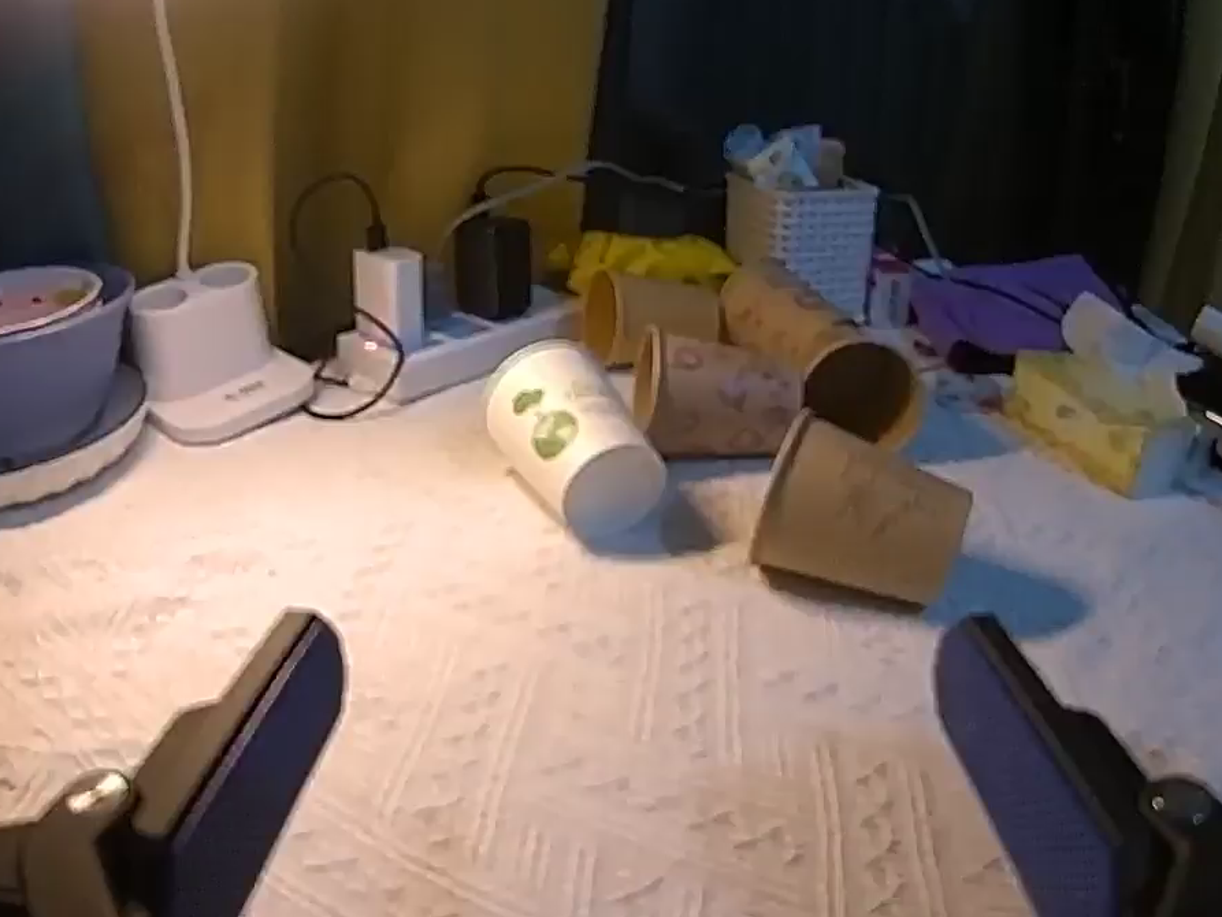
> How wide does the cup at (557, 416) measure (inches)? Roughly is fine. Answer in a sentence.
The physical width of the cup at (557, 416) comes out to 2 in.
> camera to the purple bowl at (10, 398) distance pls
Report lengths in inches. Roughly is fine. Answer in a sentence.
The distance from the camera to the purple bowl at (10, 398) is 13 in.
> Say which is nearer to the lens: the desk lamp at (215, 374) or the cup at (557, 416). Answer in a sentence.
Of the desk lamp at (215, 374) and the cup at (557, 416), the lower depth value goes to the cup.
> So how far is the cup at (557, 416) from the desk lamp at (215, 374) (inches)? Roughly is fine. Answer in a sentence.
In the real scene, the cup at (557, 416) and the desk lamp at (215, 374) are separated by 10 in, point to point.
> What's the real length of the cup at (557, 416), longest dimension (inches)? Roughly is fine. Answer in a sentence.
Measured end to end, the cup at (557, 416) is approximately 4 in.
